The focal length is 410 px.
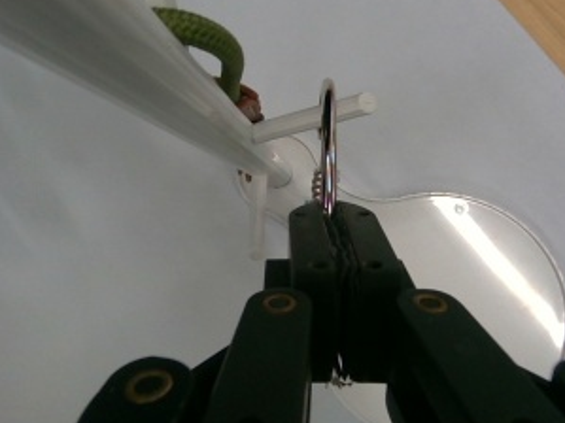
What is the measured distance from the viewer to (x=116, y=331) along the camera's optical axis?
317 millimetres

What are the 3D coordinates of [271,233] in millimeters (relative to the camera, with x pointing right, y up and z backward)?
(-8, -16, -299)

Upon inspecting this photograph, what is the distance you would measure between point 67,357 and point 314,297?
314mm

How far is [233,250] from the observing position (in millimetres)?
303

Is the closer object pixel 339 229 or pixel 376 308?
pixel 376 308

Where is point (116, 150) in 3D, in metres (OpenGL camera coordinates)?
(-0.127, 0.047, -0.319)

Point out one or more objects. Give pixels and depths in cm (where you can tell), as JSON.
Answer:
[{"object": "green cord", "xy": [203, 34]}, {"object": "thin white peg", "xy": [316, 118], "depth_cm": 12.7}]

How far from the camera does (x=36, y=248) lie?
32.9 centimetres

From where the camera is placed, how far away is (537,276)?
0.27 m

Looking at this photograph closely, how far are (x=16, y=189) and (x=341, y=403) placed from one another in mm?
300

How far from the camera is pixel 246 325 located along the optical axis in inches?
2.60

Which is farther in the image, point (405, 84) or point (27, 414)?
point (27, 414)

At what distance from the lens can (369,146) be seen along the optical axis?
0.29m

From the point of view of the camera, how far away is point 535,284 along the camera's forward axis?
0.27m

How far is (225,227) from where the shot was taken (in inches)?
11.98

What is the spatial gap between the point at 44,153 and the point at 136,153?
0.08 m

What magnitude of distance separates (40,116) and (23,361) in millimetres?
195

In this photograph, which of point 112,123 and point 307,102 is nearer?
point 307,102
